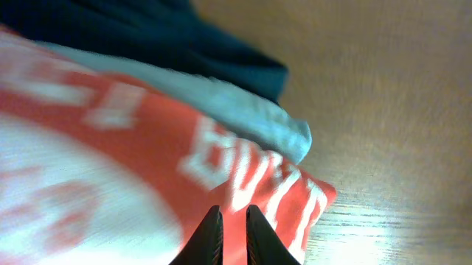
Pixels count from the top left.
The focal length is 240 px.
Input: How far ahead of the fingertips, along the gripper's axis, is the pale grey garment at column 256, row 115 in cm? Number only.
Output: 6.1
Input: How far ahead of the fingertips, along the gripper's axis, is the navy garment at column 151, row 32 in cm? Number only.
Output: 12.1
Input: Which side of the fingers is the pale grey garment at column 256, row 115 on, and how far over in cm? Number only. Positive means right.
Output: 1.2
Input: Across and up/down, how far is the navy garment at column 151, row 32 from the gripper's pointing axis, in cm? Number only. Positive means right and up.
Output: -6.3, 6.2
